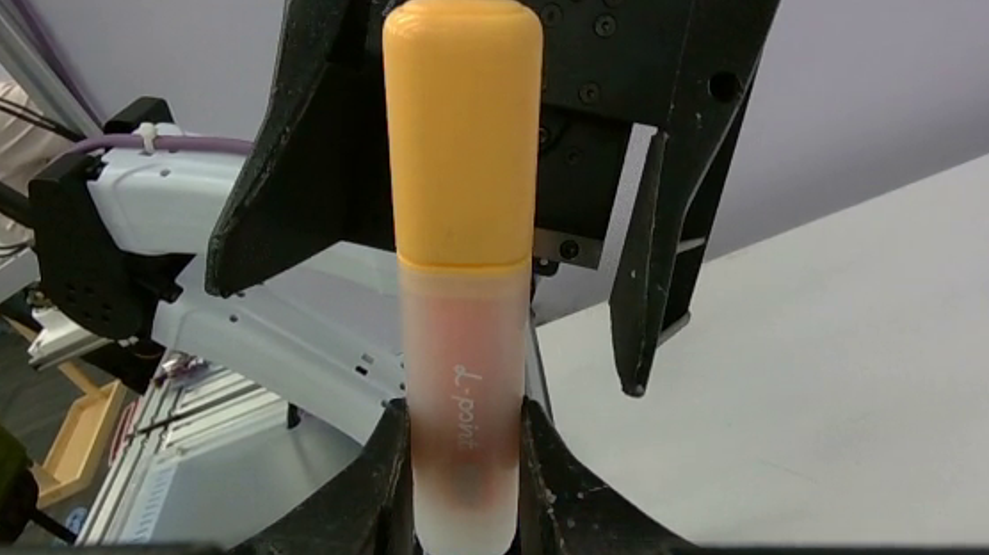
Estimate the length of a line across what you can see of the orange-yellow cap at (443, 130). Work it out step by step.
Physical span ≈ 2.2 cm
Endpoints: (390, 130), (536, 130)
Span in pixels = 536 − 390 = 146 px
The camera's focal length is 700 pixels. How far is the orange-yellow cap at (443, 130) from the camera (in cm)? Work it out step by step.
Depth = focal length × physical span ÷ span in pixels = 700 × 2.2 ÷ 146 = 10.5 cm
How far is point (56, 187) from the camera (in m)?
0.36
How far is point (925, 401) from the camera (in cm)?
49.6
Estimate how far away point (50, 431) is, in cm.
287.2
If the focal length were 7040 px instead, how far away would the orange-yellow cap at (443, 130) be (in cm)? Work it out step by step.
Depth = focal length × physical span ÷ span in pixels = 7040 × 2.2 ÷ 146 = 106.1 cm
